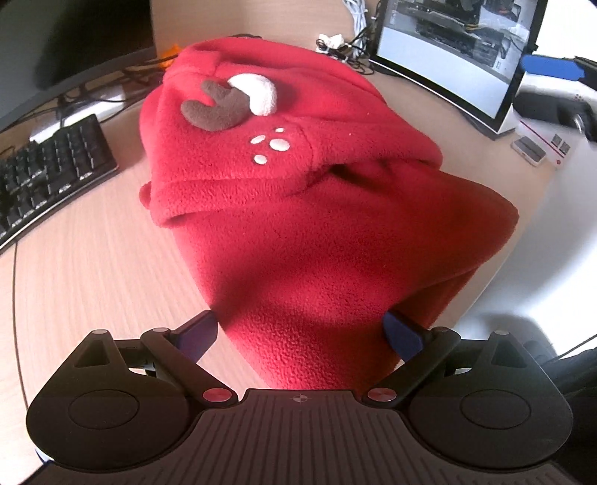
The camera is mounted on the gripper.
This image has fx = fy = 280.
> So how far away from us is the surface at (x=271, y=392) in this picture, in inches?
I'd estimate 2.4 inches.
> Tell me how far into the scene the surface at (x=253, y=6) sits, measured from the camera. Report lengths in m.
The camera is 0.390 metres from the surface at (x=253, y=6).
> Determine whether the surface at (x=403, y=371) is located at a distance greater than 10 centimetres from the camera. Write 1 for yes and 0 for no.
0
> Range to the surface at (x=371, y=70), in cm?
About 55.2 centimetres from the camera.
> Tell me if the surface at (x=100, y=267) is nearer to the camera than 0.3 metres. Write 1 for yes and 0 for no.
1
